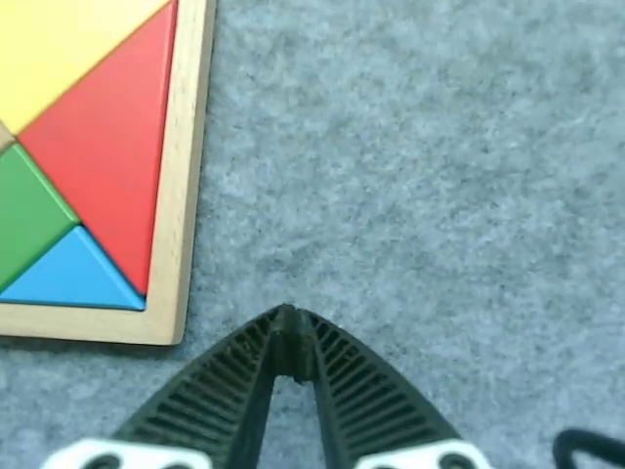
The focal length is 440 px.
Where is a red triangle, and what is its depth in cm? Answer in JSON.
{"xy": [96, 141], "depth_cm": 14.1}
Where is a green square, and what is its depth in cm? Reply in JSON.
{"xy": [35, 215], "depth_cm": 13.9}
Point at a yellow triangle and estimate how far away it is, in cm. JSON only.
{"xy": [53, 39], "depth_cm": 14.7}
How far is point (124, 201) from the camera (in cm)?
13.7
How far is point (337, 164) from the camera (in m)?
0.14
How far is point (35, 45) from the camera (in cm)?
14.8
